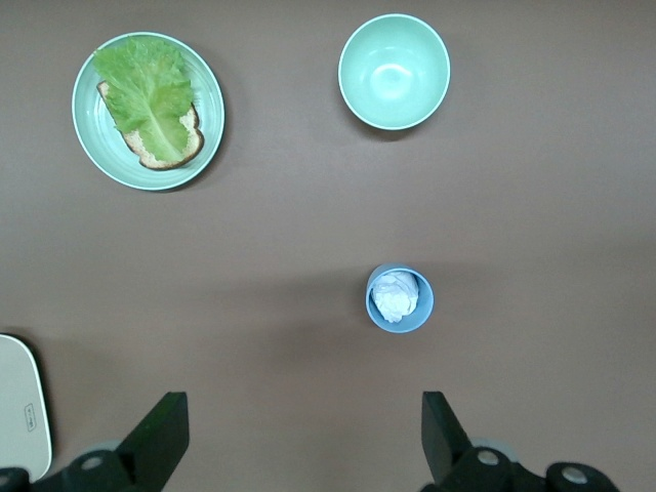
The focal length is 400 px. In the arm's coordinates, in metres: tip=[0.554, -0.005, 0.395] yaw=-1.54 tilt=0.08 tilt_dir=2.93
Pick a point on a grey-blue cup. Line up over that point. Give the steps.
Grey-blue cup: at (411, 322)
Where the gripper would land: (329, 247)
Offset right in the picture ≈ 0.102 m
Offset up in the picture ≈ -0.081 m
Picture right, in the arm's axes = (cos(yaw), sin(yaw)) = (cos(-1.54), sin(-1.54)) = (0.031, -1.000)
Picture up, in the arm's axes = (-sin(yaw), cos(yaw)) = (1.000, 0.031)
Move = offset right * picture right + offset up * picture up = 0.102 * (0.031, -1.000) + (-0.081) * (1.000, 0.031) = (-0.078, -0.105) m
New position = tip + move = (0.554, -0.005) + (-0.078, -0.105) = (0.476, -0.110) m
Length of the move = sqrt((-0.078)^2 + (-0.105)^2) = 0.131 m
Lined up to begin with (within 0.02 m)? 0.131 >= 0.02, so no
